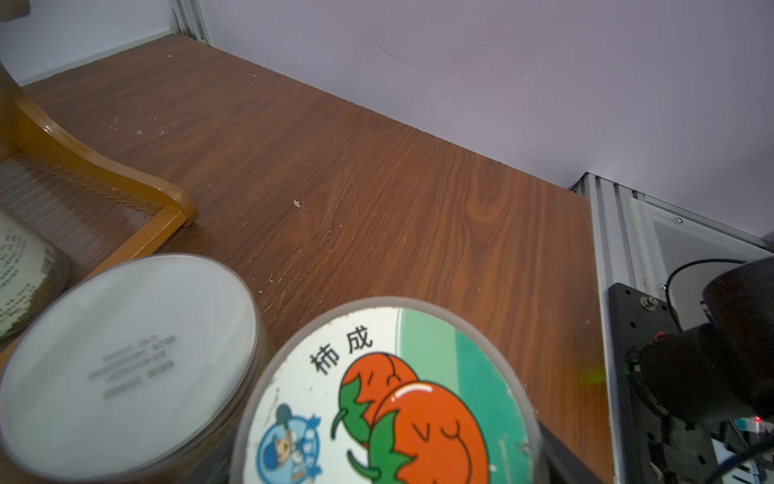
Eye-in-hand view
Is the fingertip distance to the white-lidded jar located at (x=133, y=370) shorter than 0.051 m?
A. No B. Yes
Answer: A
